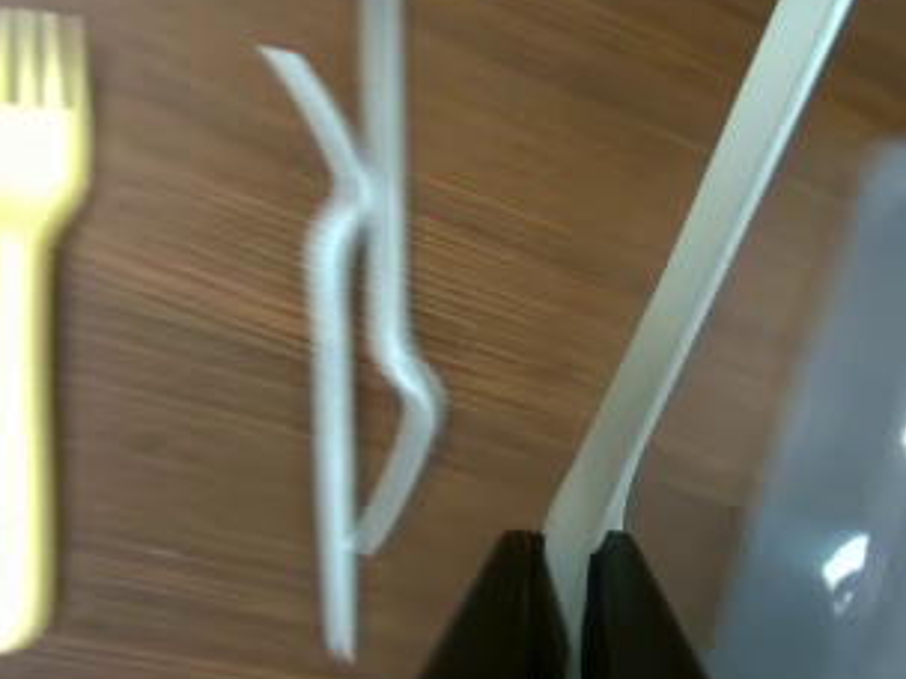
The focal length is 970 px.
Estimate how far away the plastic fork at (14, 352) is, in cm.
24.7
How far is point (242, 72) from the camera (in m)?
0.27
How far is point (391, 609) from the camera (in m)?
0.28
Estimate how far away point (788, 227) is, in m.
0.33
